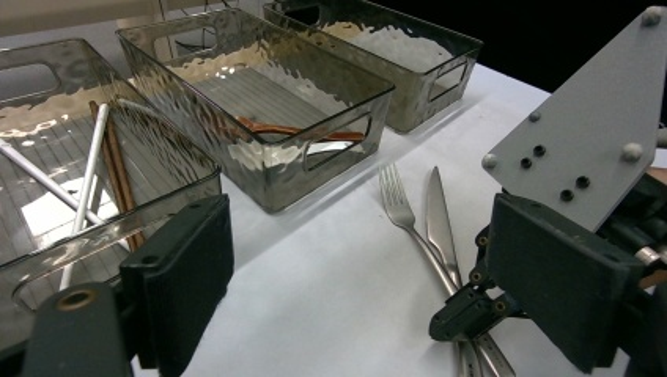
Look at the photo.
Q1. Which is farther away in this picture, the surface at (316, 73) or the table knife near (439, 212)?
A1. The surface at (316, 73).

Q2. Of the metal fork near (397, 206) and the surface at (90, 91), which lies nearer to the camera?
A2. The metal fork near (397, 206).

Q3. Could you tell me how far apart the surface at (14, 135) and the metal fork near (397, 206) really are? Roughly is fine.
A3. 38 centimeters.

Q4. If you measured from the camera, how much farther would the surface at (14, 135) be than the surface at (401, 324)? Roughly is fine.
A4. 10 centimeters.

